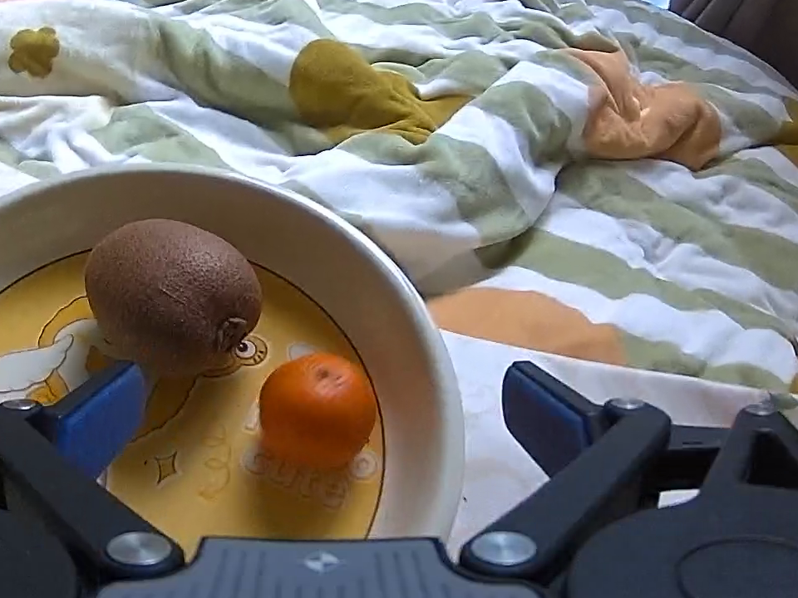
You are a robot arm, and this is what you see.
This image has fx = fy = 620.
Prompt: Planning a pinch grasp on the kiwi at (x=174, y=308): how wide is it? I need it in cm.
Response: 5.7 cm.

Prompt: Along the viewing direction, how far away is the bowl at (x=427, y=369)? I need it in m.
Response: 0.180 m.

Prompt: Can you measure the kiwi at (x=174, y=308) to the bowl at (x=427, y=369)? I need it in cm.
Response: 7.7 cm.

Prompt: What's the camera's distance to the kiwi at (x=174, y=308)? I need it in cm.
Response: 17.7 cm.

